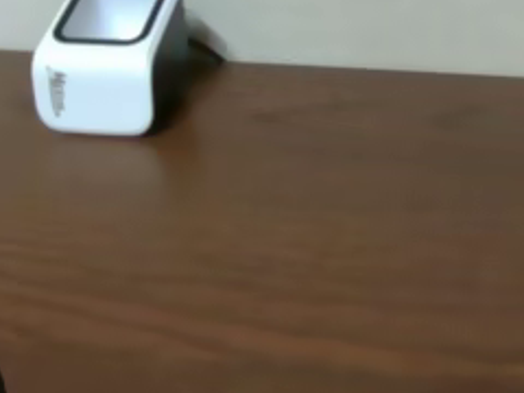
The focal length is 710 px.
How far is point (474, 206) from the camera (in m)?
0.424
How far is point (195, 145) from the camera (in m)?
0.491
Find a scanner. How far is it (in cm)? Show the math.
Location: (116, 57)
Endpoints: (33, 54), (186, 54)
Size in the image = 186 - 33 = 153 px
Actual size: about 10.8 cm
Depth = focal length * actual size / size in the image = 710 * 10.8 / 153 = 50.1 cm
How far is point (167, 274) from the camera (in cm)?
37.2
